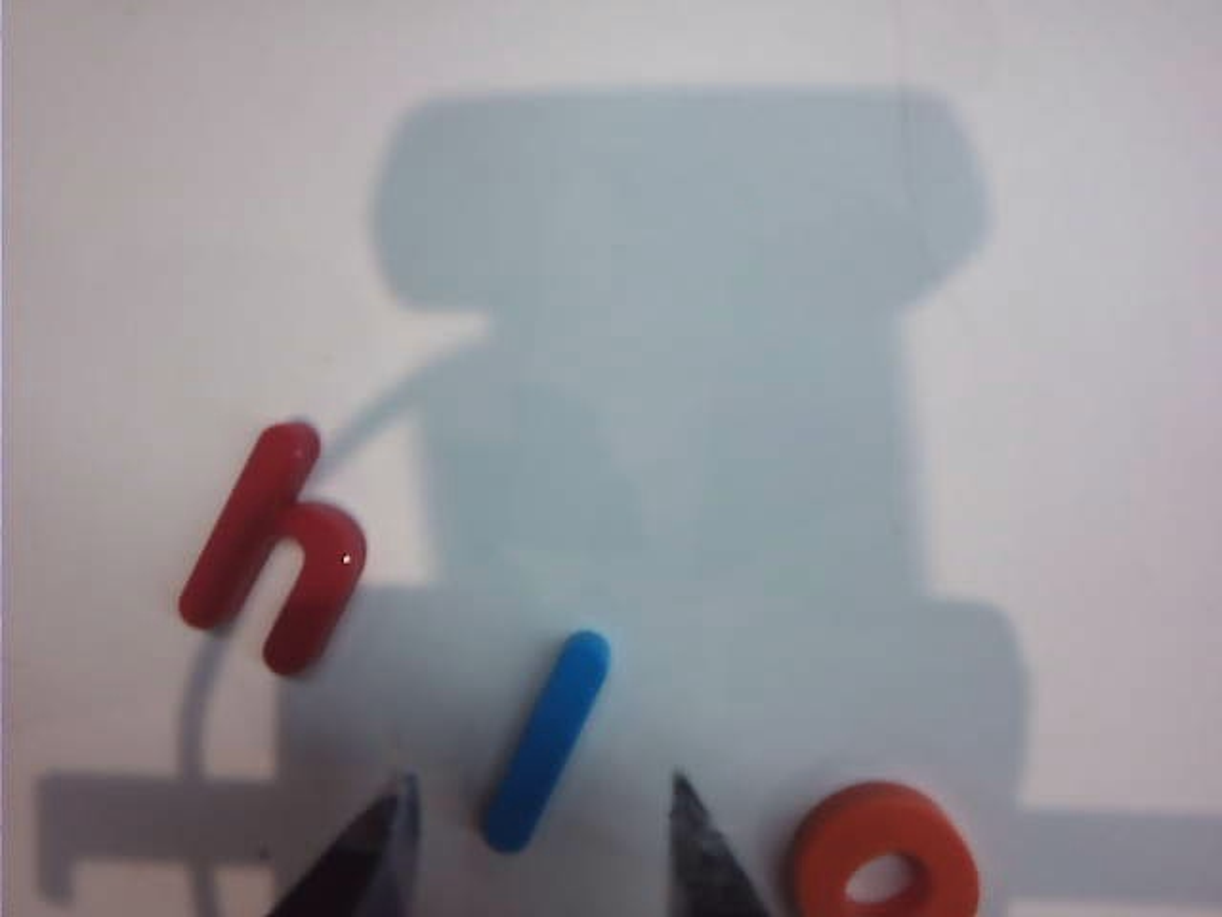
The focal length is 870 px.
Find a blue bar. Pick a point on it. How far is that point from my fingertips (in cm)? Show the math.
Where the fingertips would meet: pixel (540, 794), depth ≈ 9.6 cm
Blue bar: pixel (547, 736), depth ≈ 12.2 cm
Ahead = object depth - fingertip depth = 12.2 - 9.6 = 2.6 cm
Right of the fingertips ≈ -0.2 cm
Down from the fingertips ≈ 0.2 cm
Straight-line distance = sqrt(ahead^2 + right^2 + down^2) = sqrt(2.6^2 + (-0.2)^2 + 0.2^2) = 2.6 cm
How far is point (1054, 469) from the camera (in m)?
0.119
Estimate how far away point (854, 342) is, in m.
0.120
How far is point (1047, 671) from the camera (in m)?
0.121
